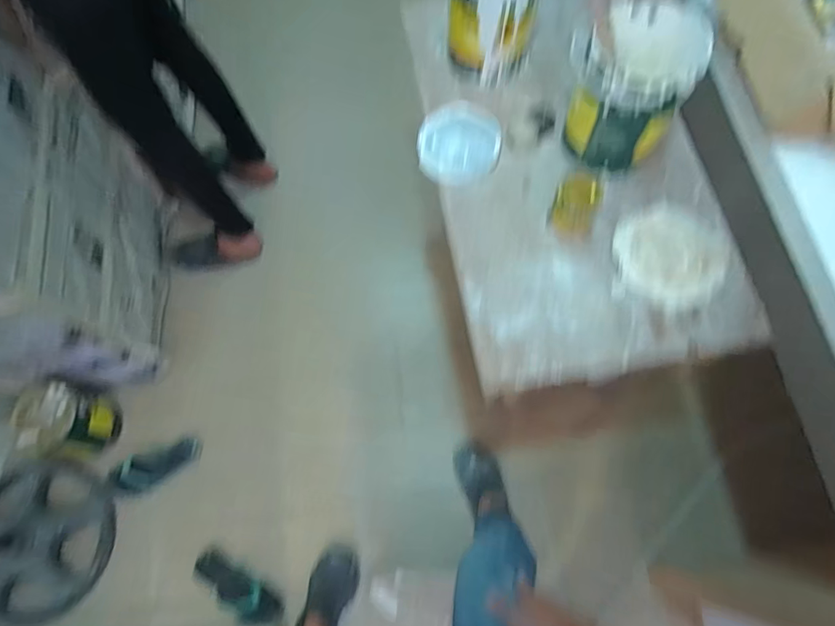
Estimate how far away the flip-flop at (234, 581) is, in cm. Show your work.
Endpoints: (203, 551), (275, 622)
Real span: about 26.8 cm
Span in pixels = sqrt((275 - 203)^2 + (622 - 551)^2) = 101 px
Focal length: about 480 px
Distance = focal length * real span / span in pixels = 480 * 26.8 / 101 = 127.4 cm
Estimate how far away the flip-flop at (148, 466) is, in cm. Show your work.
Endpoints: (108, 481), (201, 449)
Real span: about 28.7 cm
Span in pixels = sqrt((201 - 108)^2 + (481 - 449)^2) = 98 px
Distance = focal length * real span / span in pixels = 480 * 28.7 / 98 = 140.6 cm
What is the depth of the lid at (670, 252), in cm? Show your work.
Endpoints: (612, 258), (729, 258)
Real span: about 19.9 cm
Span in pixels = 729 - 612 = 117 px
Distance = focal length * real span / span in pixels = 480 * 19.9 / 117 = 81.6 cm
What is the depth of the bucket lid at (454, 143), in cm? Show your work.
Endpoints: (416, 143), (502, 143)
Real span: about 16.4 cm
Span in pixels = 502 - 416 = 86 px
Distance = focal length * real span / span in pixels = 480 * 16.4 / 86 = 91.5 cm
